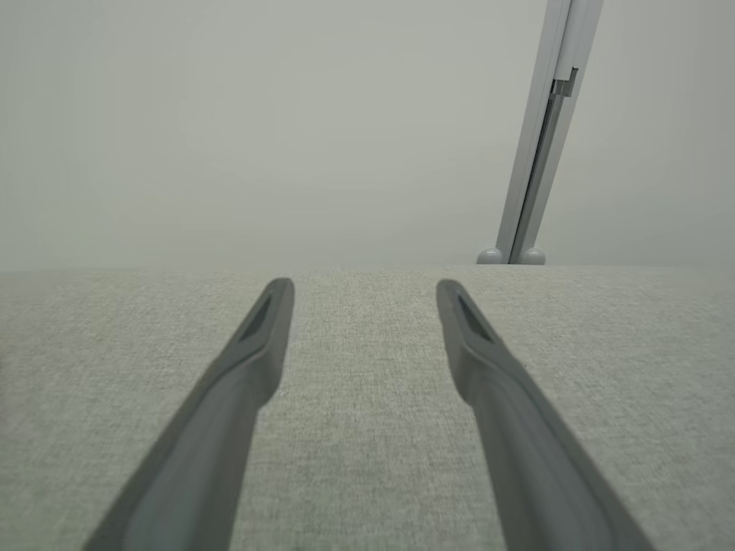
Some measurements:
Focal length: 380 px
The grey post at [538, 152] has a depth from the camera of 527 mm.
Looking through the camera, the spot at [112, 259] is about 565 mm away.
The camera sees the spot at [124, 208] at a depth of 529 mm.
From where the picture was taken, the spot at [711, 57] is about 456 mm away.
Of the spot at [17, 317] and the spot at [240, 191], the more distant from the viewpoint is the spot at [240, 191].
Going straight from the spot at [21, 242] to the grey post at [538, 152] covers 776 mm.
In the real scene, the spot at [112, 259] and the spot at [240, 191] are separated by 232 mm, point to point.
